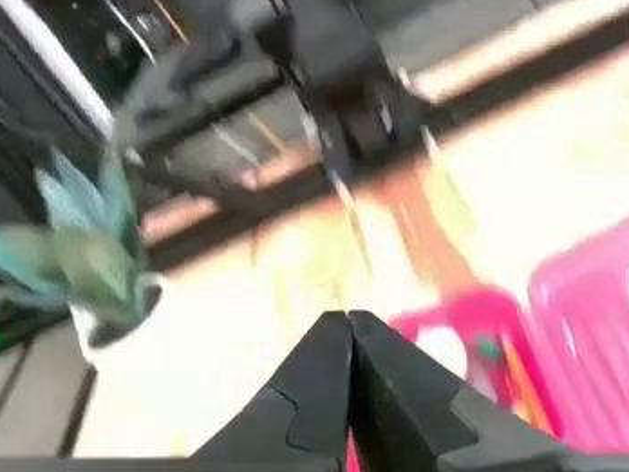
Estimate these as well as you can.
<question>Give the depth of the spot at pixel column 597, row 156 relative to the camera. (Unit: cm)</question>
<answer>50.5 centimetres</answer>
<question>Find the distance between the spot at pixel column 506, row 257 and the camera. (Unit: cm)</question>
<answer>46.4 centimetres</answer>
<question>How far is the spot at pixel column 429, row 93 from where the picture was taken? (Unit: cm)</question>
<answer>73.0 centimetres</answer>
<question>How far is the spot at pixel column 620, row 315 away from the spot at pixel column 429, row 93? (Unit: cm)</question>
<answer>43.1 centimetres</answer>
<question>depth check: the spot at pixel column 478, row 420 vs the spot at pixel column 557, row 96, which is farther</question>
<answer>the spot at pixel column 557, row 96</answer>
